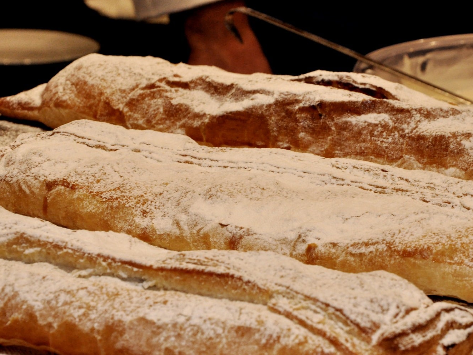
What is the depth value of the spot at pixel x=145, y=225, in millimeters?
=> Looks like 545mm.
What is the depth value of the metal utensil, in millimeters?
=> 724mm from the camera.
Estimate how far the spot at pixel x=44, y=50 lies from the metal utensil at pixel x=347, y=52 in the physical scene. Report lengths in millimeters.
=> Best guess: 318mm.
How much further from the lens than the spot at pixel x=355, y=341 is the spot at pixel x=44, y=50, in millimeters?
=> About 429mm.
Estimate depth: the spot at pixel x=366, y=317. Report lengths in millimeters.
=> That's 455mm.
